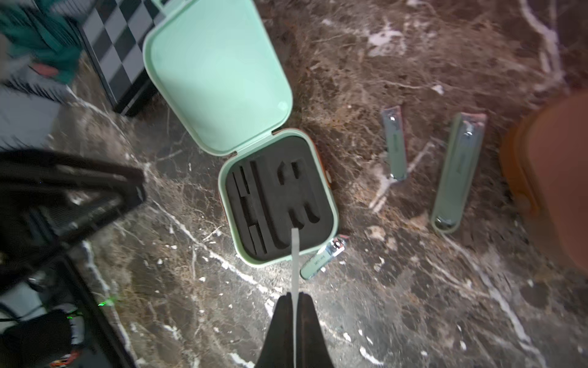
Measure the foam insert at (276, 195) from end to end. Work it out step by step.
Real size ~ 8.6 cm
Edges: (261, 148), (290, 237)
Apparent size = sqrt((290 - 261)**2 + (237 - 148)**2) = 94 px
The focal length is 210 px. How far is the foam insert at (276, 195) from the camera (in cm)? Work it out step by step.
Depth = focal length * real size / apparent size = 210 * 8.6 / 94 = 19.2 cm
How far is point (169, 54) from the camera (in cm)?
17.5
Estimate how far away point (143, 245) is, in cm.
27.7
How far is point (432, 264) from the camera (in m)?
0.169
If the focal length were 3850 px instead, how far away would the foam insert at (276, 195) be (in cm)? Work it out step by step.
Depth = focal length * real size / apparent size = 3850 * 8.6 / 94 = 352.2 cm
